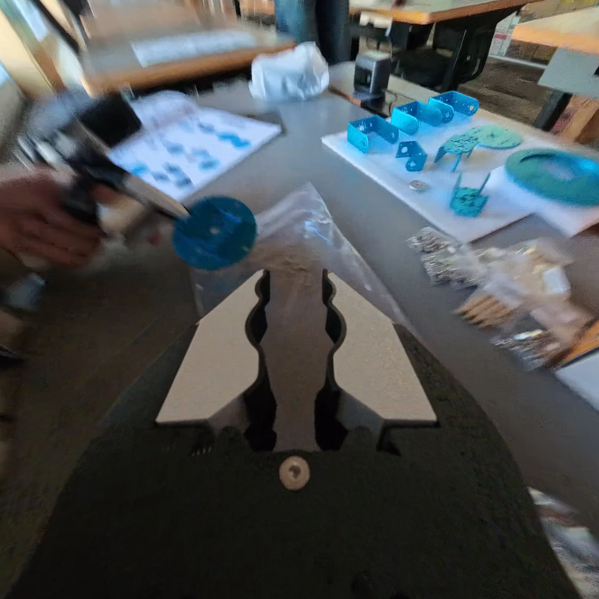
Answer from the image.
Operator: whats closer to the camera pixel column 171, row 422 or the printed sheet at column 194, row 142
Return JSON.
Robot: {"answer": "pixel column 171, row 422"}
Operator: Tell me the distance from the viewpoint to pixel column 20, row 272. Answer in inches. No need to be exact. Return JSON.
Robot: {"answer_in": 10}
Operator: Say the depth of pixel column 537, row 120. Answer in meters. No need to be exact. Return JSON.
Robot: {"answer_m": 1.12}
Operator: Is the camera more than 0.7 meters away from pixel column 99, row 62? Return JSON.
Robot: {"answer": true}
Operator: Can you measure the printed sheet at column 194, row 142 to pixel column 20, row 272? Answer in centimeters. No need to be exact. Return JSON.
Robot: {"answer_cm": 35}
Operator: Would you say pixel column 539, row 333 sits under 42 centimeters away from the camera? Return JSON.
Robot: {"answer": true}
